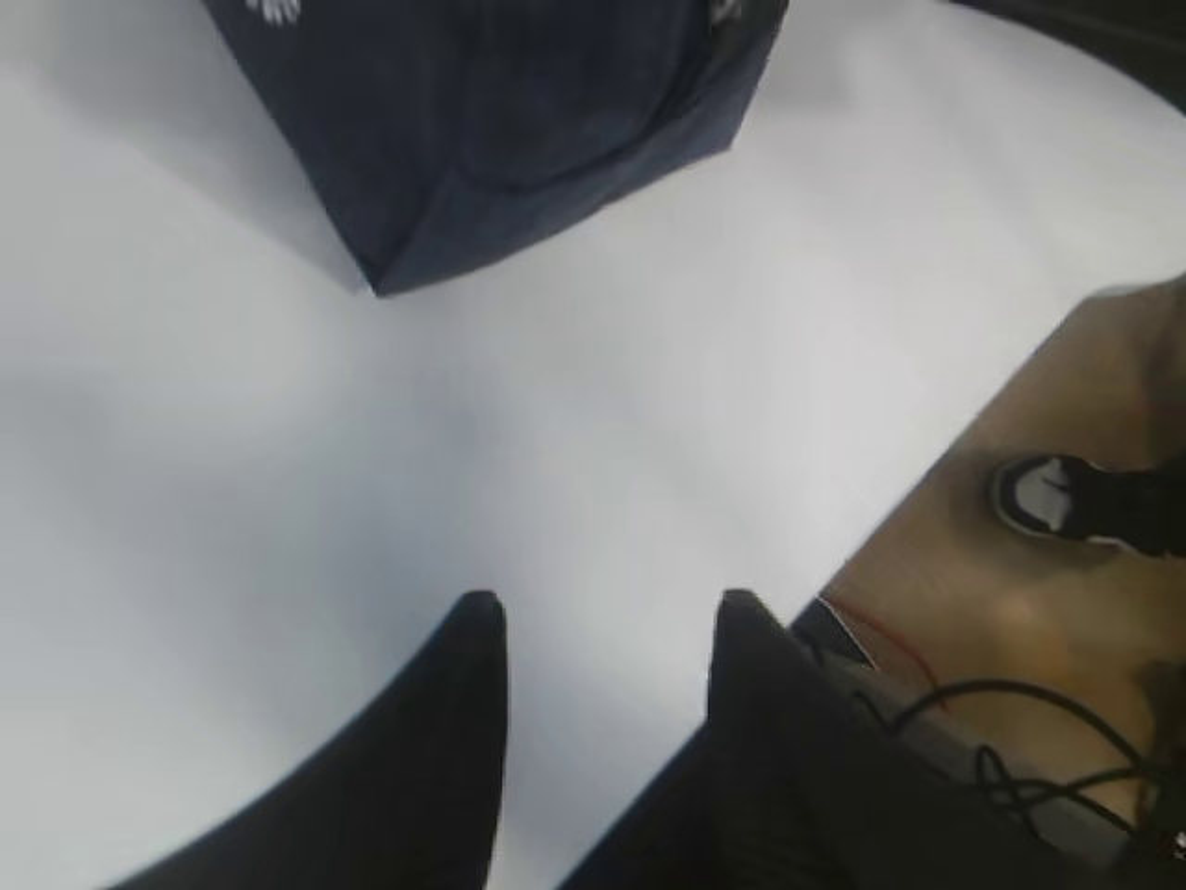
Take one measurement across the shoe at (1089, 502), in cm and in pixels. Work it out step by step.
True span ~ 10.2 cm
Edges: (1083, 542), (1096, 465)
Apparent span = sqrt((1096 - 1083)**2 + (542 - 465)**2) = 78 px
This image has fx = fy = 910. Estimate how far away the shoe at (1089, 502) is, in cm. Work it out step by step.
Distance = focal length * true span / apparent span = 910 * 10.2 / 78 = 119.0 cm
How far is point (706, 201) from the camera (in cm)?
31.1
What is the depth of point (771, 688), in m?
0.091
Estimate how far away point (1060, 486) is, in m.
1.188
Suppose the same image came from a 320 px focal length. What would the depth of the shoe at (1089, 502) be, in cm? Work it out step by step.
Distance = focal length * true span / apparent span = 320 * 10.2 / 78 = 41.8 cm
